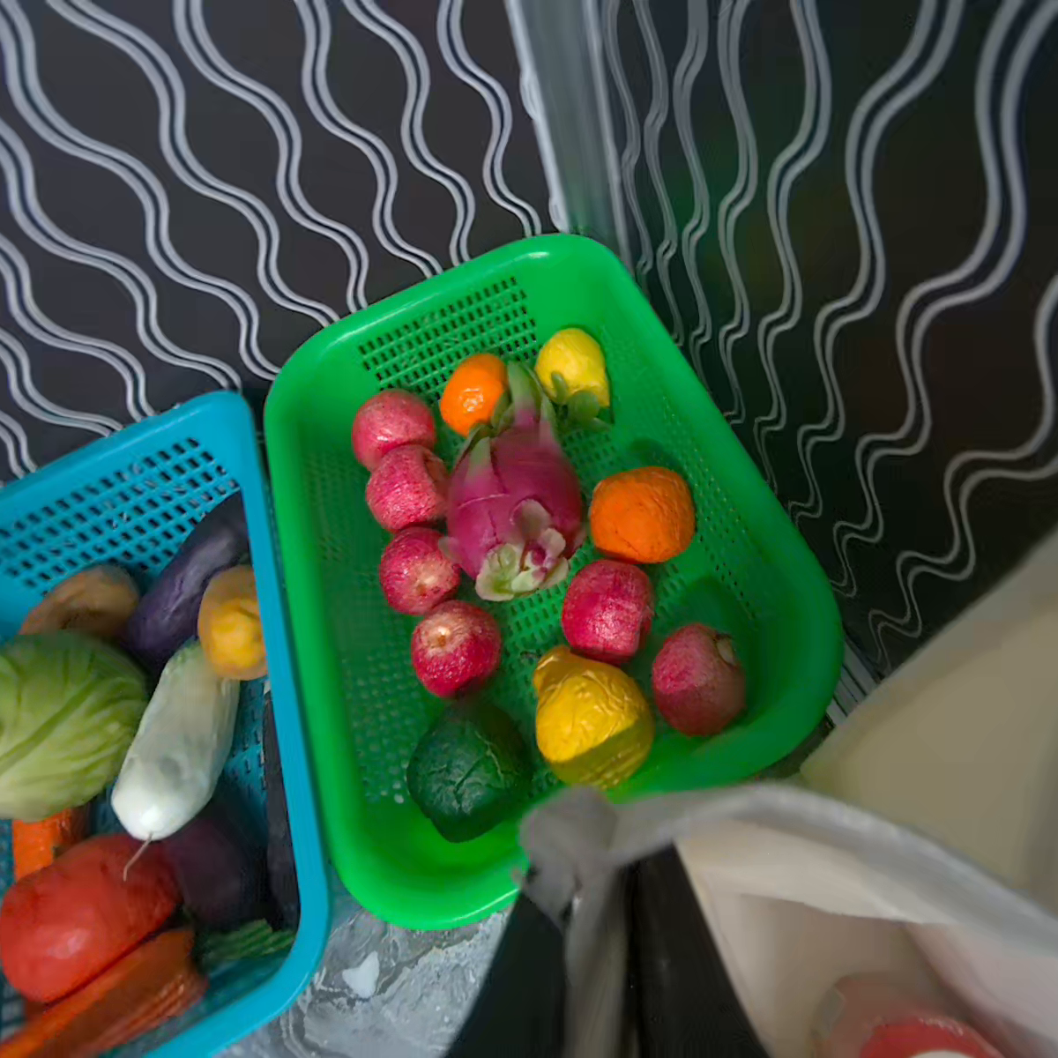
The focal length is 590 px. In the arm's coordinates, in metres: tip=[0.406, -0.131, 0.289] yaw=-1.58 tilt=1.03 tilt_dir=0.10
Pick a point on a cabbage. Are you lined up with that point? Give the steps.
Cabbage: pixel (26, 736)
Going straight down, the gripper lands at: (598, 851)
Offset right in the picture ~ -0.350 m
Offset up in the picture ~ 0.067 m
Picture right, in the arm's axes = (cos(yaw), sin(yaw)) = (cos(-1.58), sin(-1.58)) = (-0.009, -1.000)
Picture up, in the arm's axes = (-sin(yaw), cos(yaw)) = (1.000, -0.009)
Move = offset right * picture right + offset up * picture up = -0.350 * (-0.009, -1.000) + 0.067 * (1.000, -0.009) = (0.070, 0.349) m
Target = tip + move = (0.406, -0.131) + (0.070, 0.349) = (0.476, 0.218) m
Length of the move = sqrt(0.070**2 + 0.349**2) = 0.356 m
Lined up (within 0.02 m)? 0.356 >= 0.02, so no
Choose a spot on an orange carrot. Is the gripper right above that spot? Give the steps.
Orange carrot: pixel (44, 839)
Going straight down, the gripper lands at: (598, 851)
Offset right in the picture ~ -0.380 m
Offset up in the picture ~ 0.024 m
Picture right, in the arm's axes = (cos(yaw), sin(yaw)) = (cos(-1.58), sin(-1.58)) = (-0.009, -1.000)
Picture up, in the arm's axes = (-sin(yaw), cos(yaw)) = (1.000, -0.009)
Move = offset right * picture right + offset up * picture up = -0.380 * (-0.009, -1.000) + 0.024 * (1.000, -0.009) = (0.027, 0.380) m
Target = tip + move = (0.406, -0.131) + (0.027, 0.380) = (0.433, 0.249) m
Length of the move = sqrt(0.027**2 + 0.380**2) = 0.381 m
Lined up (within 0.02 m)? 0.381 >= 0.02, so no
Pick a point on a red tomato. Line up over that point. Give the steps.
Red tomato: pixel (79, 912)
Going straight down, the gripper lands at: (598, 851)
Offset right in the picture ~ -0.303 m
Offset up in the picture ~ -0.011 m
Picture right, in the arm's axes = (cos(yaw), sin(yaw)) = (cos(-1.58), sin(-1.58)) = (-0.009, -1.000)
Picture up, in the arm's axes = (-sin(yaw), cos(yaw)) = (1.000, -0.009)
Move = offset right * picture right + offset up * picture up = -0.303 * (-0.009, -1.000) + (-0.011) * (1.000, -0.009) = (-0.008, 0.303) m
Target = tip + move = (0.406, -0.131) + (-0.008, 0.303) = (0.398, 0.172) m
Length of the move = sqrt((-0.008)**2 + 0.303**2) = 0.303 m
Already lined up (within 0.02 m)? 0.303 >= 0.02, so no
